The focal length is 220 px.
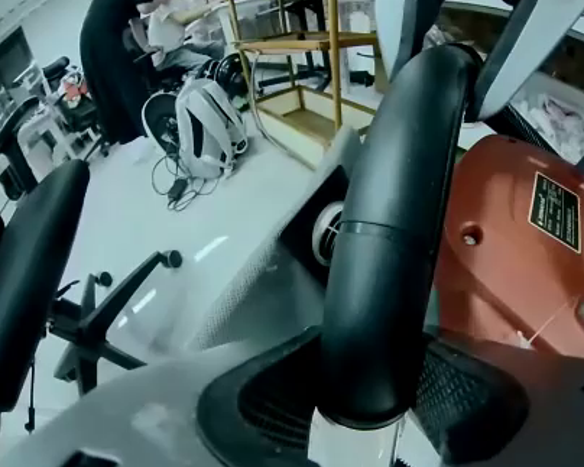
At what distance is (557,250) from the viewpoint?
6.1 centimetres

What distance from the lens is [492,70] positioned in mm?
58

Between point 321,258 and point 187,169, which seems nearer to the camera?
point 321,258

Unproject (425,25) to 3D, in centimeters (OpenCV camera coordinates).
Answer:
(6.0, -10.9, 7.0)

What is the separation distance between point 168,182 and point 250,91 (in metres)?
0.614

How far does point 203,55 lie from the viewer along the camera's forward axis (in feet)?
4.650

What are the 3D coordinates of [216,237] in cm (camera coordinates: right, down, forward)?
(-26.2, 1.6, 77.6)

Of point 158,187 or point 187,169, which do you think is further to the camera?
point 158,187

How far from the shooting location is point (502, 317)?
6.8 centimetres

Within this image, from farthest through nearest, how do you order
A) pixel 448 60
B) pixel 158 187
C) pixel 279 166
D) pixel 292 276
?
pixel 158 187 > pixel 279 166 > pixel 292 276 > pixel 448 60

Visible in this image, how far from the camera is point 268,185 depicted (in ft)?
2.856

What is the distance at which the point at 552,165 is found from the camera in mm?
83

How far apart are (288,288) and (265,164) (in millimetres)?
884

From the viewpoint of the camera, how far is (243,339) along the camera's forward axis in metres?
0.144

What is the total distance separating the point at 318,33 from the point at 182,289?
1.039 m

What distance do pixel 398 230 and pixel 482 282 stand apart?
6.2 cm

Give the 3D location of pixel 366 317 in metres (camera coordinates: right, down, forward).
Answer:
(0.023, 0.028, 0.067)

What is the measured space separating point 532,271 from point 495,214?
38mm

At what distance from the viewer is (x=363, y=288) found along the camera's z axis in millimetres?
67

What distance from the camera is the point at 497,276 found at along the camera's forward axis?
73mm

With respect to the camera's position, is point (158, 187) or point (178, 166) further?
point (158, 187)

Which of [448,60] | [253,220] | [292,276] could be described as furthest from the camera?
[253,220]

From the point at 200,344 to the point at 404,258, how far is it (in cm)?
13.3
